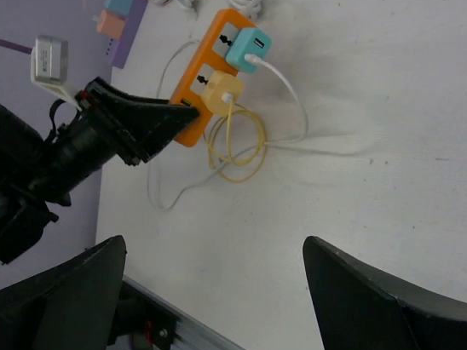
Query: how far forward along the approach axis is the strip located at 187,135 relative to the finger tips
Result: Roughly 240 millimetres.
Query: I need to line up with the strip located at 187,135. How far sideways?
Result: 34 millimetres to the left.
